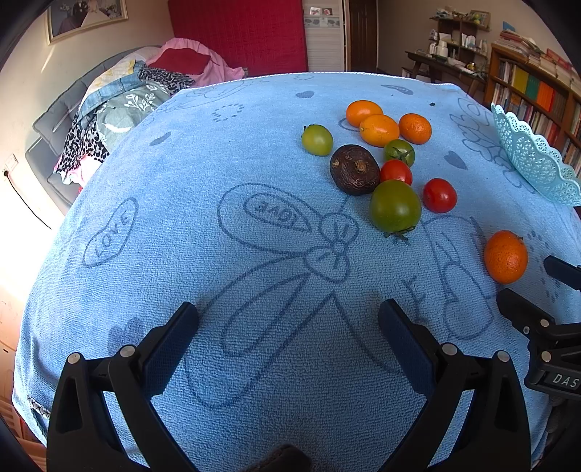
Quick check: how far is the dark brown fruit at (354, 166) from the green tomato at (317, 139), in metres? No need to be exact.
0.05 m
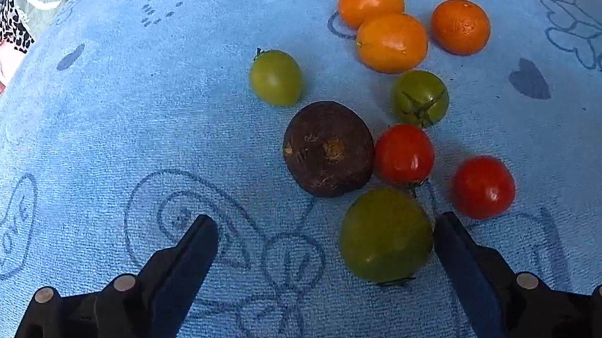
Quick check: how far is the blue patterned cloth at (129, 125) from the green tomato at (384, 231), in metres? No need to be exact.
0.16 m
